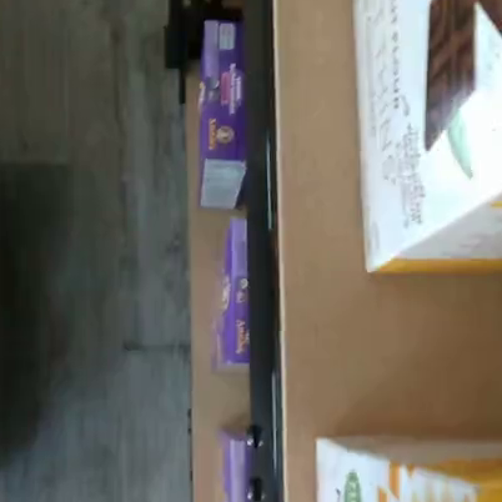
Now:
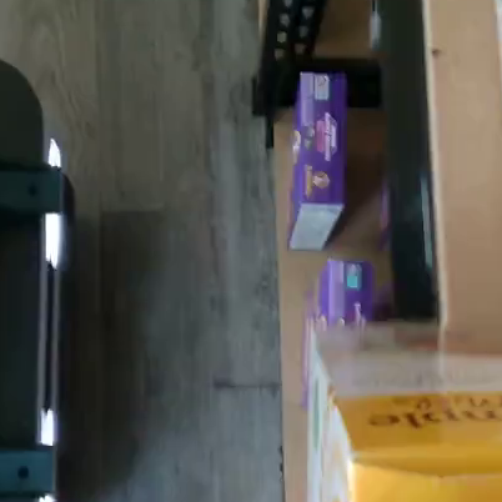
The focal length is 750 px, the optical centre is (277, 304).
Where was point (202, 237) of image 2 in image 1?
[111, 194]
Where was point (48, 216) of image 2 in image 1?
out of view
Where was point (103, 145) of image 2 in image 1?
[3, 93]
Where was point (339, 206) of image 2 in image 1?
[243, 162]
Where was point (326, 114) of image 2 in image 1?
[231, 65]
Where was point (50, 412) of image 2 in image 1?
out of view
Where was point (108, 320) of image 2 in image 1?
[8, 279]
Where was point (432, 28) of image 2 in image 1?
out of view
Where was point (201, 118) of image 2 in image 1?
[110, 67]
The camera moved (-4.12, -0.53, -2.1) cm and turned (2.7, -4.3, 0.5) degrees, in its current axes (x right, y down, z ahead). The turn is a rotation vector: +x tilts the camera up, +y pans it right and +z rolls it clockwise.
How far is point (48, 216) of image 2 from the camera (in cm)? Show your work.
Match in image 1: out of view, so can't triangulate
Depth ≈ 67.7 cm
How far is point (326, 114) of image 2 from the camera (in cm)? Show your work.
Match in image 1: (231, 65)
Lens distortion: small
With the camera's turn undone = (231, 65) rotated by (-2.7, 4.3, -0.5) degrees = (286, 104)
Disparity in x = 286 - 326 = -40 px
Pixels from centre = 286 - 277 = 9 px
Depth = (focal length * move right - pixels from centre * move ahead) / disparity = (750 * (-4.12) - 9 * (-2.1)) / (-40) = (-3090 - (-18.9)) / (-40) = -3071.1 / (-40) = 76.8 cm
